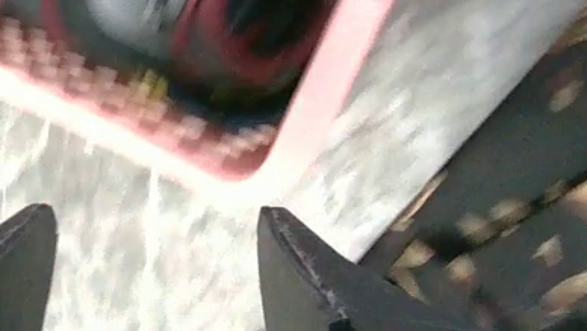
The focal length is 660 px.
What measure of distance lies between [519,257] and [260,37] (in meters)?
0.115

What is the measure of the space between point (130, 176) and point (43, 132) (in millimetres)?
49

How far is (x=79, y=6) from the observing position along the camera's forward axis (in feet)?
0.601

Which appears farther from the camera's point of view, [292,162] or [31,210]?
[292,162]

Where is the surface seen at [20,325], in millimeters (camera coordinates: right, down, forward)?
(-46, 27, 106)

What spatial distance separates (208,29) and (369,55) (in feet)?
0.284

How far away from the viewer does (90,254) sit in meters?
0.287

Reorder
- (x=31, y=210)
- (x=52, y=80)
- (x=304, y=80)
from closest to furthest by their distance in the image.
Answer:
(x=31, y=210), (x=304, y=80), (x=52, y=80)

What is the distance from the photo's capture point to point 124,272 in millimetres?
284

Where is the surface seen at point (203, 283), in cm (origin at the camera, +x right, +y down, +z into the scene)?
(-3.8, 4.9, 27.4)

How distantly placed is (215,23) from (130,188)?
0.408 ft

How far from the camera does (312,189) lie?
0.258 metres

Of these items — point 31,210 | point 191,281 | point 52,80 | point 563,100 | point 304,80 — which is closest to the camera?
point 31,210

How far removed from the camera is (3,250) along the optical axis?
0.104 m

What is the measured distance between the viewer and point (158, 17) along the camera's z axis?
183 millimetres

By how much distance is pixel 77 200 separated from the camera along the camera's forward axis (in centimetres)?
28.6

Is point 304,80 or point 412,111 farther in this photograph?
point 412,111

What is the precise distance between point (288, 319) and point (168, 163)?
0.092m

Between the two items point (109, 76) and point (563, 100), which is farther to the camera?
point (563, 100)

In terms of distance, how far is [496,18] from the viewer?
9.22 inches

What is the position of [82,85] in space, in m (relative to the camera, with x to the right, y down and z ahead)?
(-0.067, -0.025, 0.200)

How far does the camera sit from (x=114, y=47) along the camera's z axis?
0.189 m

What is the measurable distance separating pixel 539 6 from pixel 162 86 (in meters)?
0.128
